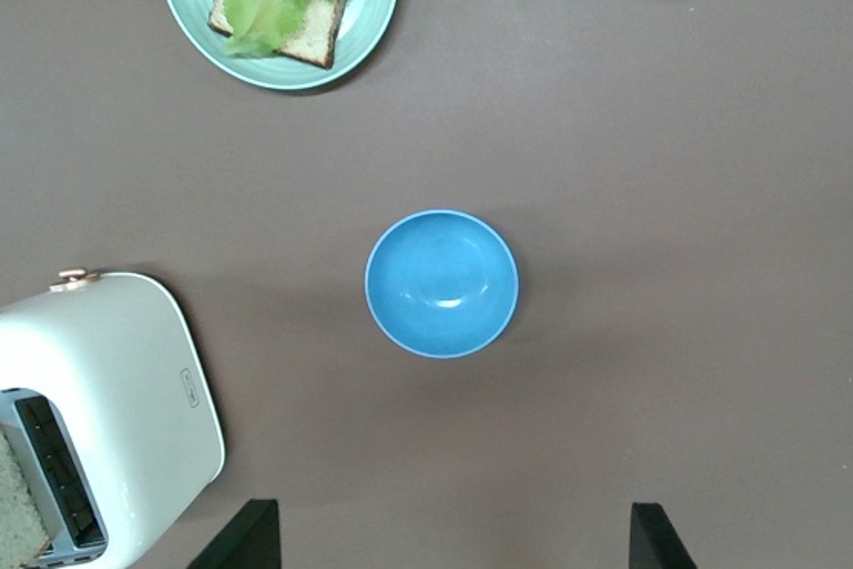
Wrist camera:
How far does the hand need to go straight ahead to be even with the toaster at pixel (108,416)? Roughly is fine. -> Approx. 28 cm.
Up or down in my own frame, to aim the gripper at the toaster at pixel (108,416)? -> It's down.
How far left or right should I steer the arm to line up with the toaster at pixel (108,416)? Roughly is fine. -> 29 cm to the left.
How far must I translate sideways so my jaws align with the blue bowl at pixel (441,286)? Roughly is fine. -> Best guess: 4 cm to the left.
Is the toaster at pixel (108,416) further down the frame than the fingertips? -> No.
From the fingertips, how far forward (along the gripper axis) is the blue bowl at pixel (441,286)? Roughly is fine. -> I'd say 41 cm.
